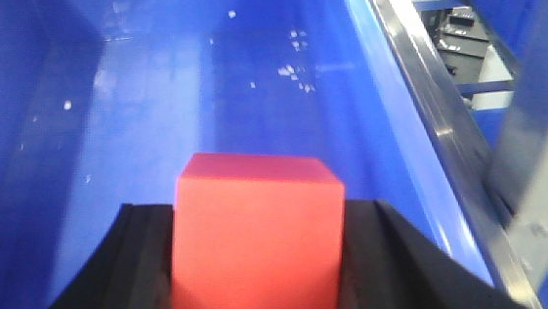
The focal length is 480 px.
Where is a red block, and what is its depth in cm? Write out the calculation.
Location: (259, 246)
Edges: (173, 247), (341, 254)
Size in the image = √((341 − 173)² + (254 − 247)²) = 168 px
Actual size ≈ 3.4 cm
Distance = focal length × actual size ÷ size in the image = 480 × 3.4 ÷ 168 = 9.7 cm
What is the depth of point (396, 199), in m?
0.275
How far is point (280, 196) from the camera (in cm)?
9.7
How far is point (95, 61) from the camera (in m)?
0.579
